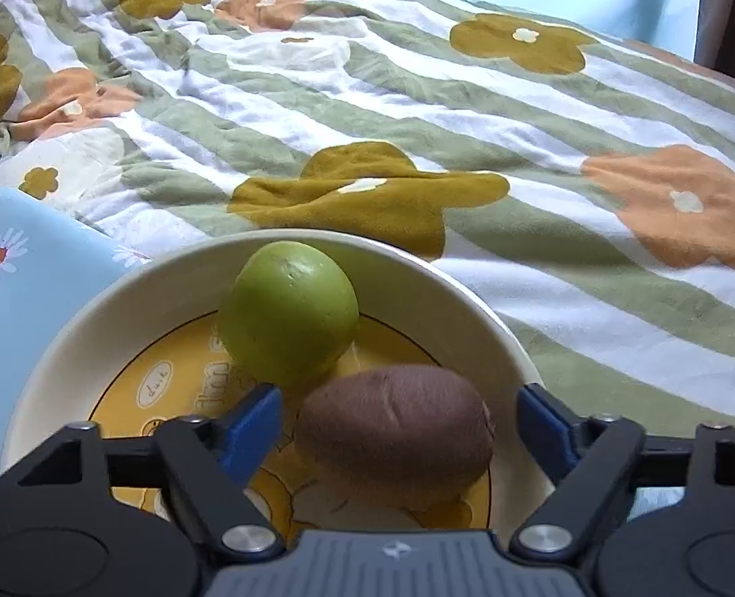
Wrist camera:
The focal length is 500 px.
Q1. distance from the cream bowl located at (x=51, y=372) to the surface at (x=546, y=372)?
A1. 368 millimeters

Q2. Say which is more distant from the camera: the cream bowl located at (x=51, y=372) or the brown kiwi located at (x=396, y=439).
A2. the cream bowl

Q3. How far do you reckon the surface at (x=409, y=428) is from the green apple located at (x=291, y=321)?
A3. 54 millimeters

Q4. Which is at less depth: the green apple located at (x=291, y=321) or the surface at (x=495, y=293)?
A4. the green apple located at (x=291, y=321)

Q5. depth of the surface at (x=409, y=428)
A5. 151 millimeters

